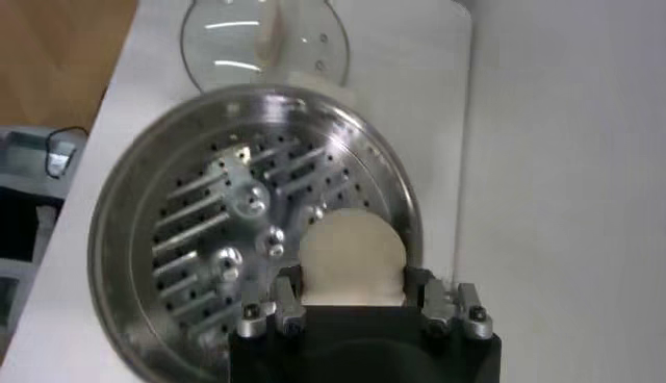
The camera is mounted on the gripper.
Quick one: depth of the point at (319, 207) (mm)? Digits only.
393
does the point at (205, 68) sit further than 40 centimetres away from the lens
Yes.
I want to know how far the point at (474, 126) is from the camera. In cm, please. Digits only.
61.9
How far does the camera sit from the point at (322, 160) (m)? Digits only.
0.403
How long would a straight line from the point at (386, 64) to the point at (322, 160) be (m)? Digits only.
0.320
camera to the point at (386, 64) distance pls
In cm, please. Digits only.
62.7
